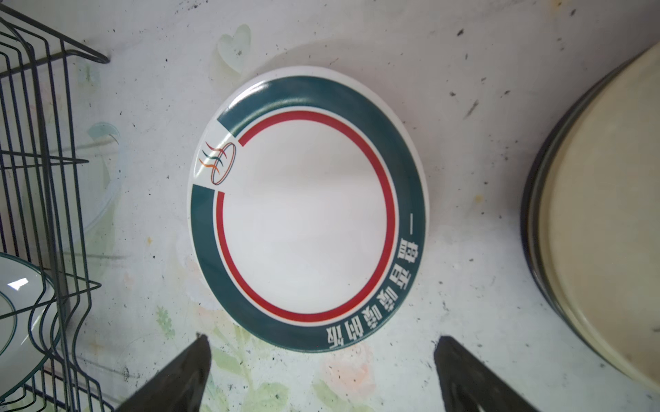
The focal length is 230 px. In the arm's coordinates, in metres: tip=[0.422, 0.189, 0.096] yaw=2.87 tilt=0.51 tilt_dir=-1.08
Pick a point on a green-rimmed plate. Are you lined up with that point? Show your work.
Green-rimmed plate: pixel (307, 220)
Going straight down, the gripper lands at: (356, 288)
Offset right in the picture: about -0.035 m
Offset up in the picture: about 0.041 m
Picture right, in the arm's axes = (cos(yaw), sin(yaw)) = (cos(2.87), sin(2.87)) = (-0.963, 0.268)
Picture up, in the arm's axes = (-sin(yaw), cos(yaw)) = (-0.268, -0.963)
Move = offset right * picture right + offset up * picture up = -0.035 * (-0.963, 0.268) + 0.041 * (-0.268, -0.963) = (0.023, -0.049) m
New position = tip + move = (0.422, 0.189) + (0.023, -0.049) = (0.445, 0.140) m
Distance to move = sqrt(0.023^2 + (-0.049)^2) = 0.054 m
Lined up (within 0.02 m)? 0.054 >= 0.02, so no
